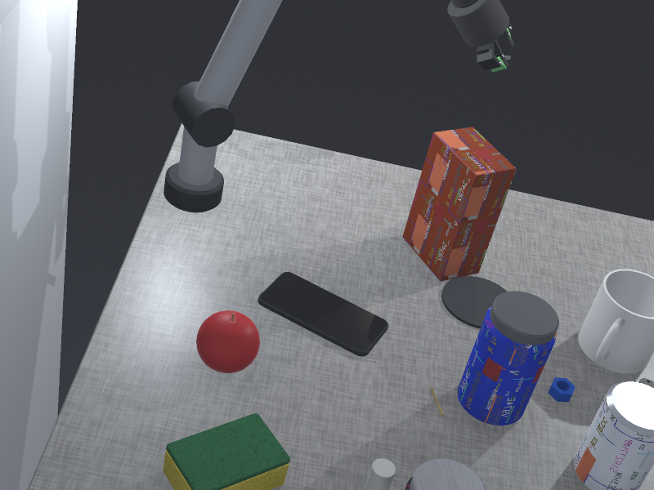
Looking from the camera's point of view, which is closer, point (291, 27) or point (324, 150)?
point (324, 150)

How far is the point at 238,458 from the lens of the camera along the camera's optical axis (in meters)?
1.006

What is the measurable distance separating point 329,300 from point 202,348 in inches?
8.00

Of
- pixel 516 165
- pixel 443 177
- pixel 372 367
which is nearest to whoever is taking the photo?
pixel 372 367

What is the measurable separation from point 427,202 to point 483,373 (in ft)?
0.958

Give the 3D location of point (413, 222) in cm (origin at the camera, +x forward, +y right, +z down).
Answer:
(137.7, 11.3, -3.0)

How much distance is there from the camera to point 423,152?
326.9 cm

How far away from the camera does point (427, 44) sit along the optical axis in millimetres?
3870

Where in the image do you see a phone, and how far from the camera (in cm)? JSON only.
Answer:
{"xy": [324, 314], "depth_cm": 124.2}

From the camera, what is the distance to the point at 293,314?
1.231 metres

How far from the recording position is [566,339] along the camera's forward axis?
130.3 cm

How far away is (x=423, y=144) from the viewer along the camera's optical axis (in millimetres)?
3307

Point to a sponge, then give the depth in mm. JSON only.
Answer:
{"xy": [228, 458], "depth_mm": 1004}

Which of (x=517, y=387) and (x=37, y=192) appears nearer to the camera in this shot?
(x=517, y=387)

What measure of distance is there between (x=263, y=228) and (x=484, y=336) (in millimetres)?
374

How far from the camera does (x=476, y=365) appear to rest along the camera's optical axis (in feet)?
3.714

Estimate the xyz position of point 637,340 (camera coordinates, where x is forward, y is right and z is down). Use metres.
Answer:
(1.239, 0.367, 0.114)

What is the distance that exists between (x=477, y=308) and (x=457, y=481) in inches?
15.03

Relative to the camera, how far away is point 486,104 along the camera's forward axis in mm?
3590
